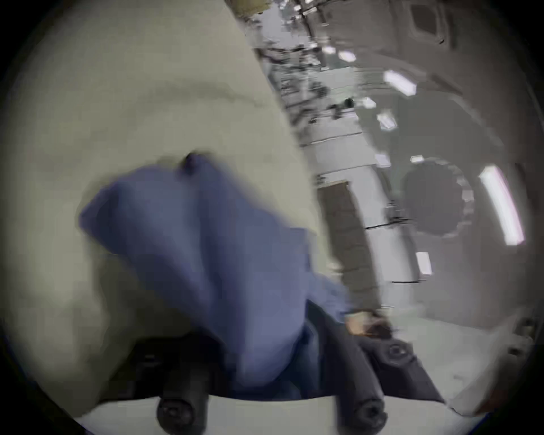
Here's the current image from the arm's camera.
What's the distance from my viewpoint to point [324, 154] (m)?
3.026 meters.
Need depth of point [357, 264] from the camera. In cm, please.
103.6 centimeters.
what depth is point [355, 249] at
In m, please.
1.092 meters.
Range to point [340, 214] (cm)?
126.1 centimeters.
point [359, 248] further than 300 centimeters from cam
Nope.
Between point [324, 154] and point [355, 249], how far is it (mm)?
2506 millimeters.
